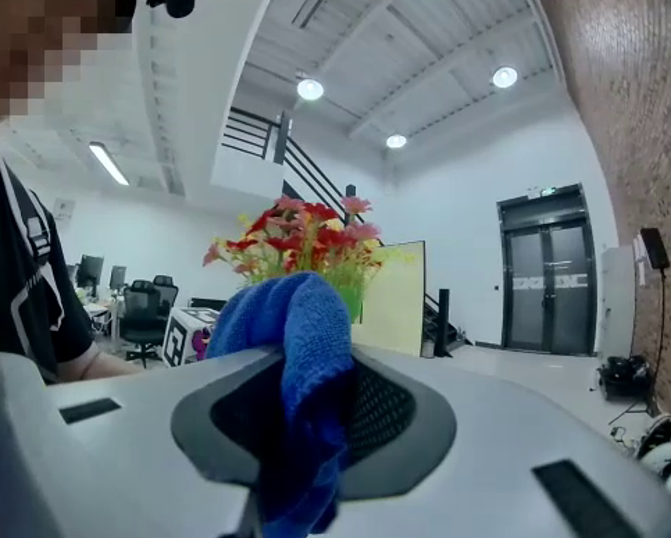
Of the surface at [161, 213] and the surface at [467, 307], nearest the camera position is the surface at [161, 213].
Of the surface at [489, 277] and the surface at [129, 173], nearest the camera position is the surface at [129, 173].
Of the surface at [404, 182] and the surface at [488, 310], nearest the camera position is the surface at [488, 310].
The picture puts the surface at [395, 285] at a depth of 2.52 m.
